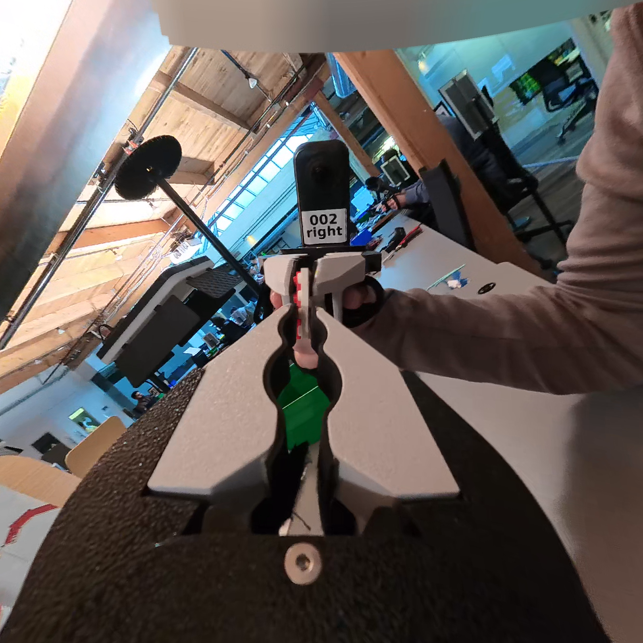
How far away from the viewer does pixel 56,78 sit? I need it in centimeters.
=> ~188.2 cm
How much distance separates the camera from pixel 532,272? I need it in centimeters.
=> ~186.7 cm
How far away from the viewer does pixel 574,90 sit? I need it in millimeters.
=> ~3711 mm
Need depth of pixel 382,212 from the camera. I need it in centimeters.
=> ~300.6 cm
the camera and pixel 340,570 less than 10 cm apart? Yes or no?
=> yes
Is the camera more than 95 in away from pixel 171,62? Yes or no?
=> yes
